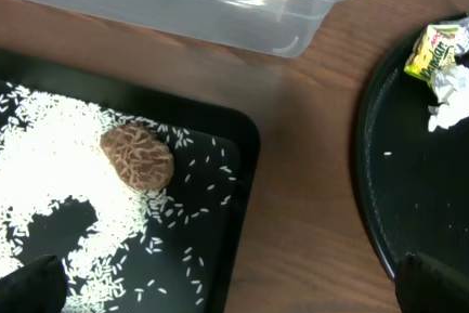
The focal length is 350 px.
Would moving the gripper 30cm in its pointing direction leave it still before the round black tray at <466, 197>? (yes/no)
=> no
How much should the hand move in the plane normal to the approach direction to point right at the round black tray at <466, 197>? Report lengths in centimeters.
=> right: 20.7 and down: 10.4
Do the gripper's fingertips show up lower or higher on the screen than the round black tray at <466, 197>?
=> lower
